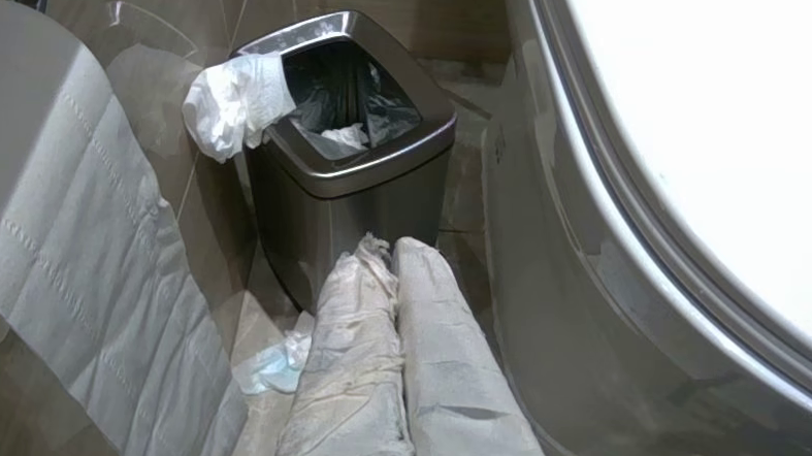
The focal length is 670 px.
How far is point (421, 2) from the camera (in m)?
1.03
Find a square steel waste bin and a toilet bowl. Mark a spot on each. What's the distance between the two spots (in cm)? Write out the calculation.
Square steel waste bin: at (329, 199), depth ≈ 64.2 cm
Toilet bowl: at (733, 137), depth ≈ 39.7 cm
Offset in the image plane ≈ 23.9 cm
Depth offset = 64.2 - 39.7 = 24.5 cm
Distance = sqrt(offset in the image plane^2 + depth offset^2) = sqrt(23.9^2 + 24.5^2) = 34.2 cm
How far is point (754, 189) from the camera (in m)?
0.38
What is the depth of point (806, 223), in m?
0.36
